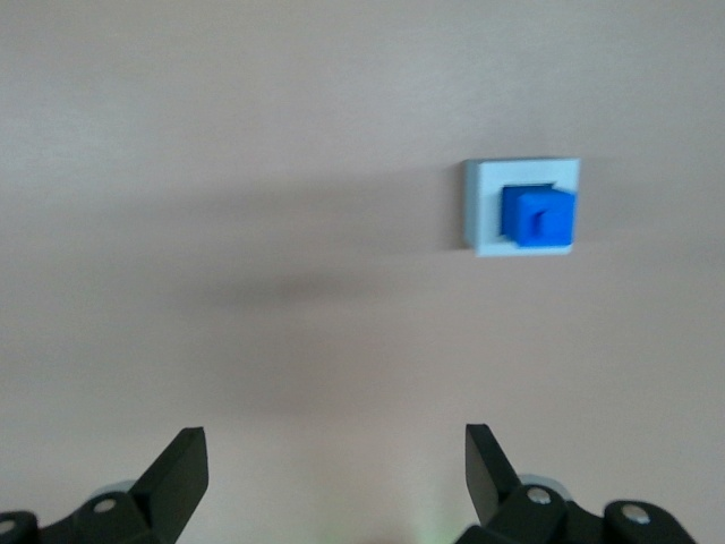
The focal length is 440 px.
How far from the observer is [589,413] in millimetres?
568

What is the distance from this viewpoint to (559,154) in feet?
1.568

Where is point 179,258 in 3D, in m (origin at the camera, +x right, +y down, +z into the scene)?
(-0.228, -0.017, 0.527)

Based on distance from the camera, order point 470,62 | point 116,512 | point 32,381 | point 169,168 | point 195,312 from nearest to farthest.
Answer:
point 116,512 < point 470,62 < point 169,168 < point 195,312 < point 32,381

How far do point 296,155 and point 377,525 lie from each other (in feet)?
1.739

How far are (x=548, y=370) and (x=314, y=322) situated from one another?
30.3cm

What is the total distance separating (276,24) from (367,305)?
1.065ft

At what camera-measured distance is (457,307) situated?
53.3 cm

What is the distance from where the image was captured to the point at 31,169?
1.649ft

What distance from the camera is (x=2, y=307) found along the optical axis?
55.4 cm

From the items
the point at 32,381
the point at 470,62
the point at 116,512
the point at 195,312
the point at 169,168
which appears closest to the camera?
the point at 116,512

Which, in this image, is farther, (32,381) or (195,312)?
(32,381)

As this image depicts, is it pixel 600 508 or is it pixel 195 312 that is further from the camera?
pixel 600 508

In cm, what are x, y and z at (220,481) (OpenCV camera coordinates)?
(-21.1, 29.9, 62.1)

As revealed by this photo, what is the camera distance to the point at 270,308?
54.2 cm

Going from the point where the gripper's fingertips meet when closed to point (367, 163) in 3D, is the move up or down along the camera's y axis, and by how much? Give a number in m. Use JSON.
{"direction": "up", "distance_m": 0.175}

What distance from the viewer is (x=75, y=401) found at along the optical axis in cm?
59.1

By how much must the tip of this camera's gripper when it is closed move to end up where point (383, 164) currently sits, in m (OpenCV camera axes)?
(0.027, -0.174, 0.333)

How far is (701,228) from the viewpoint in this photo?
1.625 feet

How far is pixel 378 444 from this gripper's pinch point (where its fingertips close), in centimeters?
47.5

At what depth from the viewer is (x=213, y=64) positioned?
46.4 centimetres

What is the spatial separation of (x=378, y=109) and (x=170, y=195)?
259 mm

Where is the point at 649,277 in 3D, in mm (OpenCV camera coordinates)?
(335, 5, 514)

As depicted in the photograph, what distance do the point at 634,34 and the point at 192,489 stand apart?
547mm

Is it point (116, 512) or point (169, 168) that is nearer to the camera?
point (116, 512)

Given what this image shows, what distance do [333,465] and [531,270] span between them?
37.4 cm

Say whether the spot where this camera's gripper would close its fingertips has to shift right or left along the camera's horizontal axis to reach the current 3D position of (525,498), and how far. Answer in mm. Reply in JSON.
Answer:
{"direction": "right", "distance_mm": 45}
